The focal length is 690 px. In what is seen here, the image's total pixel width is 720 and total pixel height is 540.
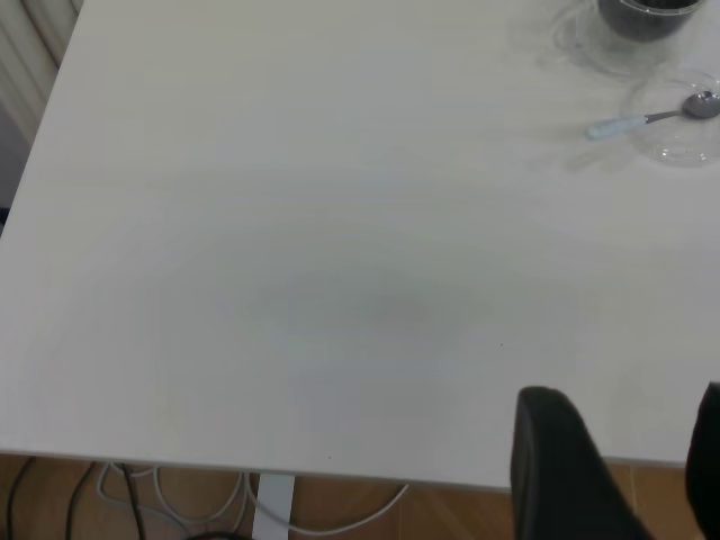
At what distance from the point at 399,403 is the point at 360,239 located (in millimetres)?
129

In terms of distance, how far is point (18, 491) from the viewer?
129.1cm

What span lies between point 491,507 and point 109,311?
92.7 centimetres

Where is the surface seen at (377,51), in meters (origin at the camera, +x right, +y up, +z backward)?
(0.009, 0.195, -0.593)

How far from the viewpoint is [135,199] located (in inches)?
21.15

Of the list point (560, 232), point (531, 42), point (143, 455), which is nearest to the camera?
point (143, 455)

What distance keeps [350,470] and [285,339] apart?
0.102 meters

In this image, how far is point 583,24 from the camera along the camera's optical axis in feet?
1.966

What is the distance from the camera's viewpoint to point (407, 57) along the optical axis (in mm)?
590

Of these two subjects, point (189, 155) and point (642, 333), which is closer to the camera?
point (642, 333)

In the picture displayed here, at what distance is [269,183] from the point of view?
1.772 feet

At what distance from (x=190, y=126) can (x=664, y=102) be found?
0.384 metres

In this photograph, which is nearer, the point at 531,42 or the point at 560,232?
the point at 560,232

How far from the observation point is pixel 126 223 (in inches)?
20.82

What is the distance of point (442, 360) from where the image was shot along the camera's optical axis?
1.563 ft

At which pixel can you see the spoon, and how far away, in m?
[630, 122], 0.555 m

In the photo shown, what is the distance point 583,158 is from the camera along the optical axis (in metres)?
0.544

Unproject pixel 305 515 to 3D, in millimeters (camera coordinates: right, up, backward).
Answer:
(-112, -431, -1255)
